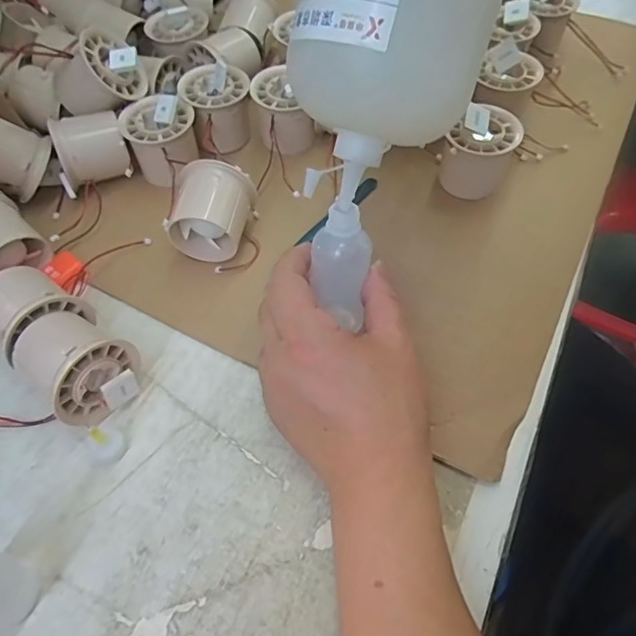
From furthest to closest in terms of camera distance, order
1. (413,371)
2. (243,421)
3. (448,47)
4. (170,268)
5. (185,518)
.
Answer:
1. (170,268)
2. (243,421)
3. (185,518)
4. (413,371)
5. (448,47)

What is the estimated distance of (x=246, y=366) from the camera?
333 mm

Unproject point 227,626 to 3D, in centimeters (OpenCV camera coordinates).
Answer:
(-4.6, 15.7, 25.9)

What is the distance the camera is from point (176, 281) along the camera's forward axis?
36.3cm

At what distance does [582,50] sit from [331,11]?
369mm

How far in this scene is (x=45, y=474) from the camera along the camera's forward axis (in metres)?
0.299

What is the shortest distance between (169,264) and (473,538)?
26.6 cm

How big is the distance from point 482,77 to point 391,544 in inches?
14.04

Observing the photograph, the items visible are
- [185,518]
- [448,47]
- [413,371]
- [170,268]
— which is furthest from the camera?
[170,268]

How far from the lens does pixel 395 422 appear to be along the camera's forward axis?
9.49 inches

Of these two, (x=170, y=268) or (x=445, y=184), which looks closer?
(x=170, y=268)

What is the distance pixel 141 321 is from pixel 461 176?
272 mm

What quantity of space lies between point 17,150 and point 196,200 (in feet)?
0.509

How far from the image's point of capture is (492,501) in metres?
0.285

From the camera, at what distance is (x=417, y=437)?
9.57 inches

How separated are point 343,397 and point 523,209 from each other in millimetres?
247

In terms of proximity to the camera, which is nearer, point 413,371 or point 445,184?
point 413,371

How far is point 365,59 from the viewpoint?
217 millimetres

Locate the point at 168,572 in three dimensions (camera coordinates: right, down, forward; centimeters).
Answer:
(-7.9, 13.6, 27.1)

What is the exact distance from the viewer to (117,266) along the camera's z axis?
36.8cm

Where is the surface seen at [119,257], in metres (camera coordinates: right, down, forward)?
(-0.145, -0.044, 0.373)

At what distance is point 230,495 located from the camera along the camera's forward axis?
29.3cm
